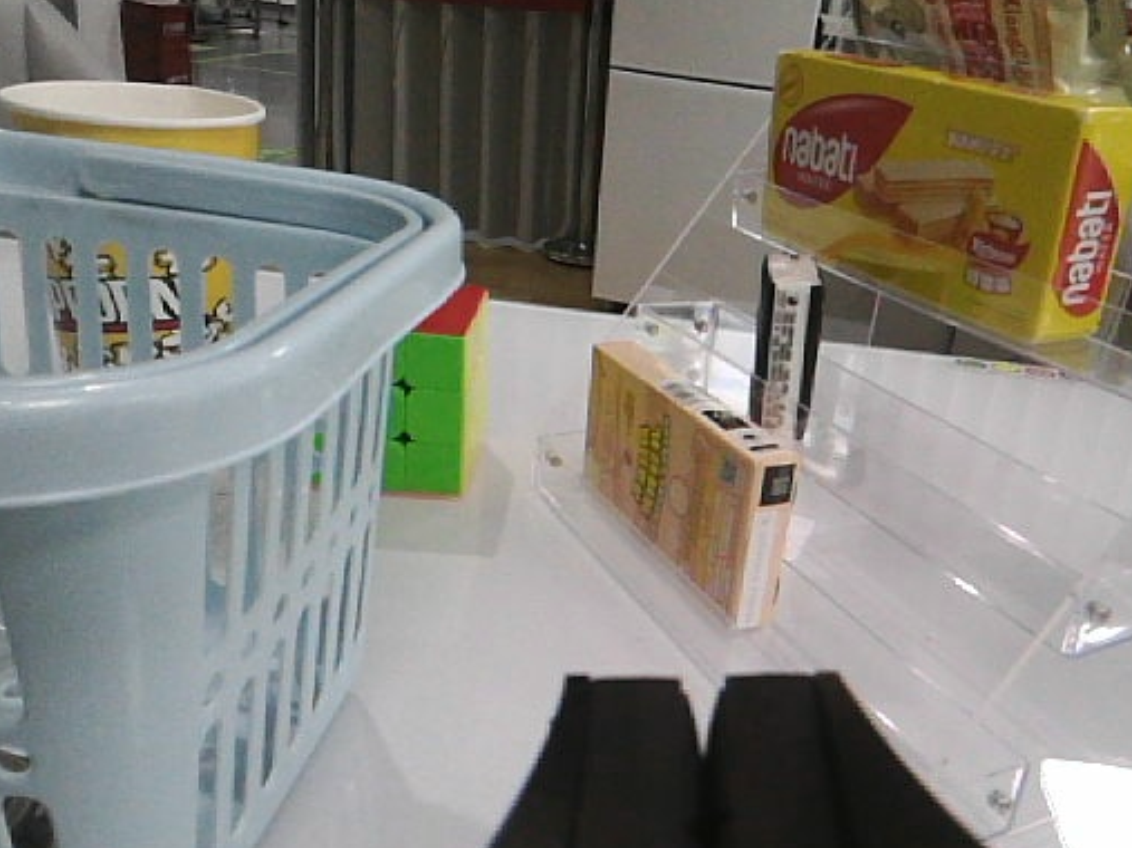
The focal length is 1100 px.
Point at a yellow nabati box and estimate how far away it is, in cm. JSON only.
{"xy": [974, 197], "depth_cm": 45.3}
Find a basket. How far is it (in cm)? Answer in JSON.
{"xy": [177, 507], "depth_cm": 22.1}
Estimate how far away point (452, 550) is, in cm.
53.1
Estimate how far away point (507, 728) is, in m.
0.417
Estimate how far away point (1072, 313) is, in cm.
44.1
